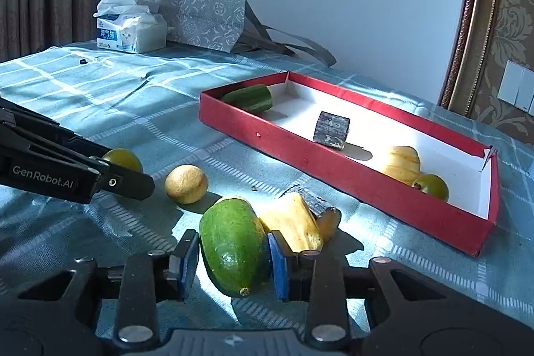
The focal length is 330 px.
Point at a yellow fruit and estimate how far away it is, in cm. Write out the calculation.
Pixel: (185, 184)
Edge pixels: (172, 199), (201, 170)
Apparent size = sqrt((201 - 172)^2 + (199 - 170)^2) = 41 px
True size: about 3.0 cm
Depth = focal length * true size / apparent size = 330 * 3.0 / 41 = 24.1 cm
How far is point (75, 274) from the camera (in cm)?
7.6
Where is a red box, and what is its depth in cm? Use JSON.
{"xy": [454, 156], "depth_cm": 34.4}
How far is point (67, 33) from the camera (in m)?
1.038
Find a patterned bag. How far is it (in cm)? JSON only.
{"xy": [200, 17], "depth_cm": 65.9}
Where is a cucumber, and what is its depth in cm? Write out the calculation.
Pixel: (234, 247)
Edge pixels: (202, 254), (265, 242)
Apparent size = sqrt((265 - 202)^2 + (254 - 242)^2) = 64 px
True size: about 2.6 cm
Depth = focal length * true size / apparent size = 330 * 2.6 / 64 = 13.4 cm
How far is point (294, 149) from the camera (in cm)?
28.9
